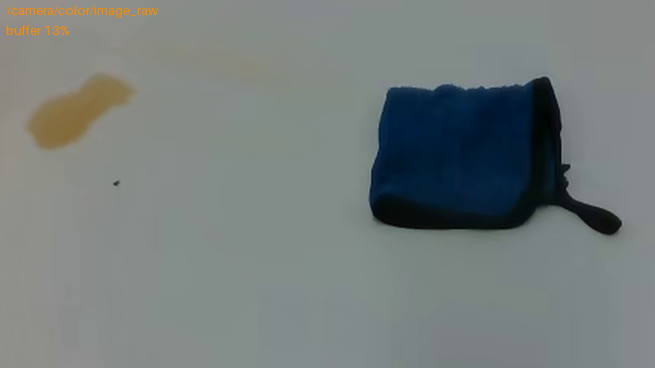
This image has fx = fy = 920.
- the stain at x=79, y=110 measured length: 7 centimetres
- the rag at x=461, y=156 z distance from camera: 59 centimetres
